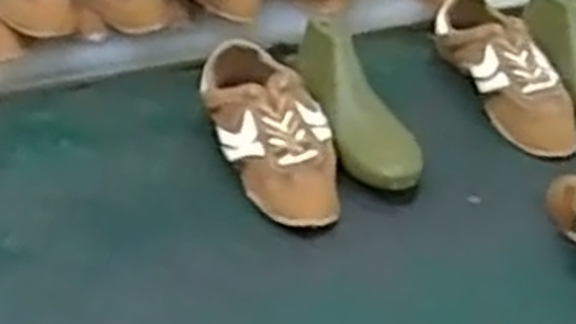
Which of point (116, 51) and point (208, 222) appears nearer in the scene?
point (208, 222)

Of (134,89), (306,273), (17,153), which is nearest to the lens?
(306,273)

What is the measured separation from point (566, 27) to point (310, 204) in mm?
389

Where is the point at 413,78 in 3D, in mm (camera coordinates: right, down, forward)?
(145, -97, 1258)

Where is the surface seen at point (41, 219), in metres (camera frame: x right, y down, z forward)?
(-0.226, 0.053, 1.025)

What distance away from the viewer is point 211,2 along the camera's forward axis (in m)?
1.213

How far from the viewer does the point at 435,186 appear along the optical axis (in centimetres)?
109.2

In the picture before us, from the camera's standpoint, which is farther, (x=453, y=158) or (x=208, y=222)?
(x=453, y=158)

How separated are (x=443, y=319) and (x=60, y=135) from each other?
17.77 inches

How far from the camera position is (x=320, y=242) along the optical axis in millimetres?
1014

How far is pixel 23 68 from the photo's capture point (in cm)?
118.8

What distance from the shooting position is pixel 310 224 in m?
1.017

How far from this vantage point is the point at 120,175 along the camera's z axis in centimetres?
108.9

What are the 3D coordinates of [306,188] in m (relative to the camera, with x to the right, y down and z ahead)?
(0.018, 0.025, 1.041)

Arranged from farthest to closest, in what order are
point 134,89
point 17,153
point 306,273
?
point 134,89 > point 17,153 > point 306,273

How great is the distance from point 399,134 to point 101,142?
307 millimetres

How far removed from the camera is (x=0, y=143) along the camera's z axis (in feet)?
3.674

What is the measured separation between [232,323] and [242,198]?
7.16 inches

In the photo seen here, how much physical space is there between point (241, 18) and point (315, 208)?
11.88 inches

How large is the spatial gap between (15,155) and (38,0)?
0.173m

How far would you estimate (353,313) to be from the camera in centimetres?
93.6

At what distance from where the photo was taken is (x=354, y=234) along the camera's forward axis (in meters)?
1.027

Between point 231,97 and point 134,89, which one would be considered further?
point 134,89
